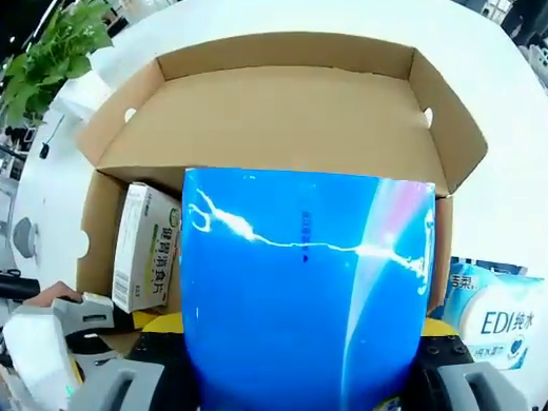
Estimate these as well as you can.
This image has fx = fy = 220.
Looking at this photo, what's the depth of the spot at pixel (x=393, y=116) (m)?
0.134 meters
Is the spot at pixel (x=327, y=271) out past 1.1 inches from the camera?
Yes
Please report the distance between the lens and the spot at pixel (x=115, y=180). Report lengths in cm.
18.8 centimeters
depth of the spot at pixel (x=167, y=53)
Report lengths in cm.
19.5 centimeters
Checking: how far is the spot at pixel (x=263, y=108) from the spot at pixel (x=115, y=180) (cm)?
16.8 centimeters
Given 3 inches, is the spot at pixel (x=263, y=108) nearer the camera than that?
No
